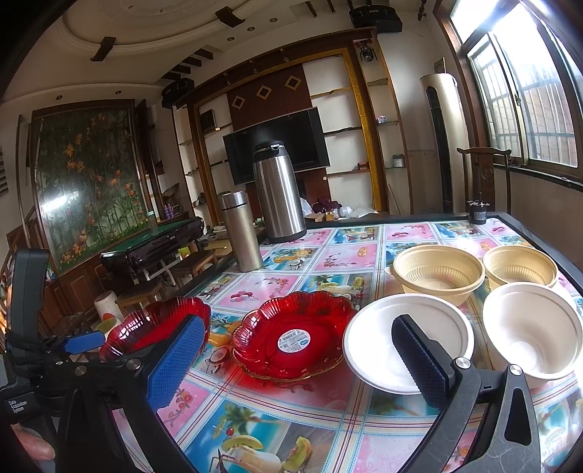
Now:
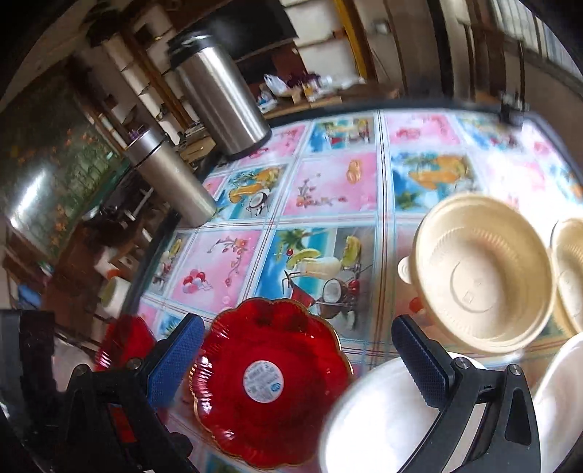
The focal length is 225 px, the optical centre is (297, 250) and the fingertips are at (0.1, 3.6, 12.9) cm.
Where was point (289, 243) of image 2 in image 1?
[318, 281]
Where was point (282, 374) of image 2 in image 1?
[309, 335]
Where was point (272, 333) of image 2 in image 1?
[305, 317]
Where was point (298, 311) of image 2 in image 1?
[327, 296]
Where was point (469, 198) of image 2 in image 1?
[428, 247]
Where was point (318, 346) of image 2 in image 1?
[337, 319]
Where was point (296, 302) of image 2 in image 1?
[326, 292]
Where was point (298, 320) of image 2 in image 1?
[326, 303]
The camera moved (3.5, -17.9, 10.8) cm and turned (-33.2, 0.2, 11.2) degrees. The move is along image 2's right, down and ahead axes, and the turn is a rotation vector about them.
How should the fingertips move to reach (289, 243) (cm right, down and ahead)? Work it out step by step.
Same point in image 1: (318, 281)
Lens distortion: small
With the camera's turn undone = (318, 281) rotated by (33.2, -0.2, -11.2) degrees = (312, 139)
Shift in y = 139 − 243 = -104 px
Pixels from centre = 139 − 250 = -111 px
Depth = (focal length × move down − pixels from centre × move ahead) ÷ shift = (225 × (-17.9) − (-111) × 10.8) ÷ (-104) = (-4027.5 − (-1198.8)) ÷ (-104) = -2828.7 ÷ (-104) = 27.2 cm
Right of the camera = (x − centre x) × depth ÷ focal length = (289 − 297) × 27.2 ÷ 225 = -1.0 cm
Down from the camera = (y − centre y) × depth ÷ focal length = (243 − 250) × 27.2 ÷ 225 = -0.8 cm
Offset = (right, down, depth) − fingertips = (-1.0, -0.8, 27.2) − (0.1, 3.6, 12.9) = (-1.1, -4.4, 14.3) cm
Between the fingers? no
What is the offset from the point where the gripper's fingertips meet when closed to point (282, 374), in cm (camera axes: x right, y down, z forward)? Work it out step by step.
Same point in image 1: (309, 335)
Lens distortion: significant, but it mostly cancels in the depth
With the camera's turn undone = (309, 335) rotated by (33.2, -0.2, -11.2) degrees = (311, 197)
Shift in y = 197 − 374 = -177 px
Pixels from centre = 197 − 250 = -53 px
Depth = (focal length × move down − pixels from centre × move ahead) ÷ shift = (225 × (-17.9) − (-53) × 10.8) ÷ (-177) = (-4027.5 − (-572.4)) ÷ (-177) = -3455.1 ÷ (-177) = 19.5 cm
Right of the camera ≈ -1.5 cm
Down from the camera ≈ 12.2 cm
Offset = (right, down, depth) − fingertips = (-1.5, 12.2, 19.5) − (0.1, 3.6, 12.9) = (-1.6, 8.6, 6.6) cm
Between the fingers? no
